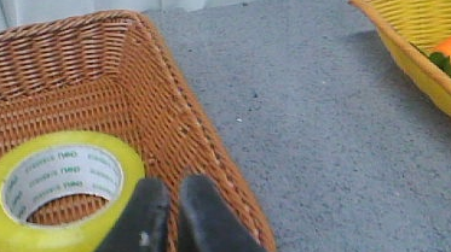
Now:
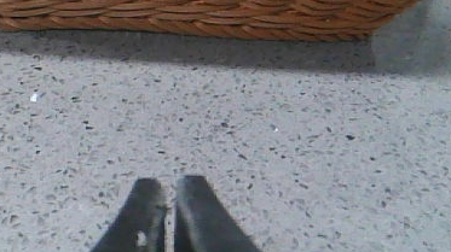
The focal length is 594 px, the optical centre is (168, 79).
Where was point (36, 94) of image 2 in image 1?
out of view
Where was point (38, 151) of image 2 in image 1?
out of view
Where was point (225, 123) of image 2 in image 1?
out of view
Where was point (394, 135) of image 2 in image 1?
out of view
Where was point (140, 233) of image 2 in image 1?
on the gripper
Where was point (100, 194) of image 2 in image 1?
out of view
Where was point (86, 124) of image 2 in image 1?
out of view
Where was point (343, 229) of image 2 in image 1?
out of view
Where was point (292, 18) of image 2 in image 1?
out of view
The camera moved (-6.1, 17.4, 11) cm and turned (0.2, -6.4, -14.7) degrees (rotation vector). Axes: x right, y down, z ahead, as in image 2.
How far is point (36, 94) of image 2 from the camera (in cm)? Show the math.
Same point in image 1: out of view, so can't triangulate
Depth: about 21.4 cm
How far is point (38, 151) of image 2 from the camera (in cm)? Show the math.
Same point in image 1: out of view, so can't triangulate
Depth: about 19.1 cm
